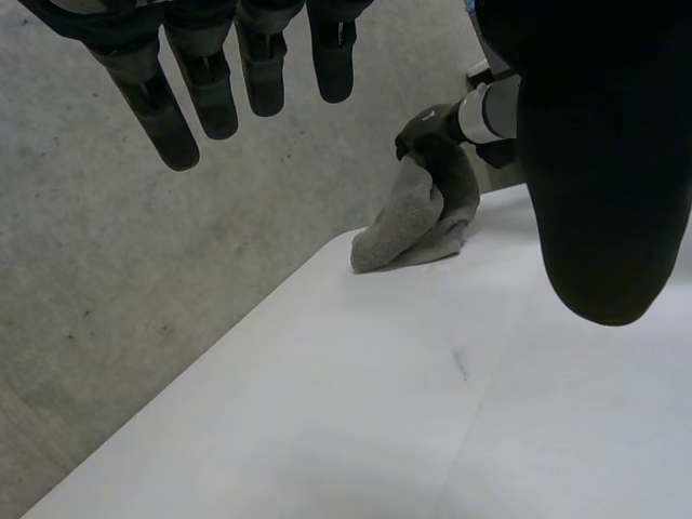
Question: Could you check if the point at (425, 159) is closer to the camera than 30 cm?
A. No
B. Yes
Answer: A

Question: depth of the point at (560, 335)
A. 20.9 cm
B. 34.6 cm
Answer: B

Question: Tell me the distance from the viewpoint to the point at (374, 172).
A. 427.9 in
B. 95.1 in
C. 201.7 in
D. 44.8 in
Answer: D

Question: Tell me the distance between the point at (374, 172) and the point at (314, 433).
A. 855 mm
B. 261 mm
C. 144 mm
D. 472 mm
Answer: A

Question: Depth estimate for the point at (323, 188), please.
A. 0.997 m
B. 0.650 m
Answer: A

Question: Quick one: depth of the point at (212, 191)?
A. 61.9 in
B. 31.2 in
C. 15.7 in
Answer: B

